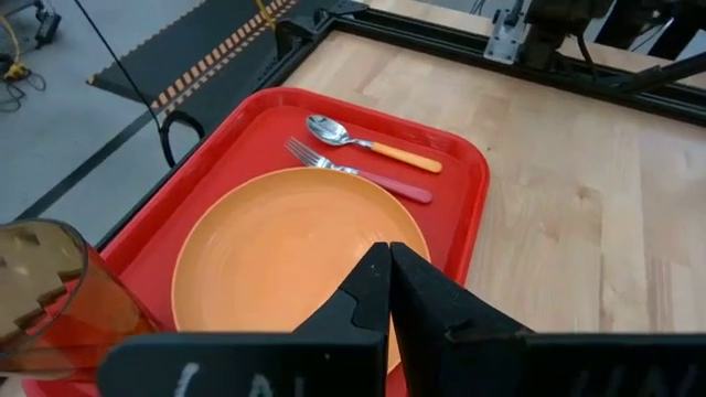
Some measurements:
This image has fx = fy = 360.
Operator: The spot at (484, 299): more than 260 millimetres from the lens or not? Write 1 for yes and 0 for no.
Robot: 1
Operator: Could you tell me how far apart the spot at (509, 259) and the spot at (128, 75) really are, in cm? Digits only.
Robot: 208.3
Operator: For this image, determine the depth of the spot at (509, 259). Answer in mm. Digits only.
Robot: 401
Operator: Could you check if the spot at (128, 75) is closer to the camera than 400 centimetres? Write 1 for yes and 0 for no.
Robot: 1
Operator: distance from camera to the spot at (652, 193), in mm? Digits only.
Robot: 466
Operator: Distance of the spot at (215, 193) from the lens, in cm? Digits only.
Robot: 43.8
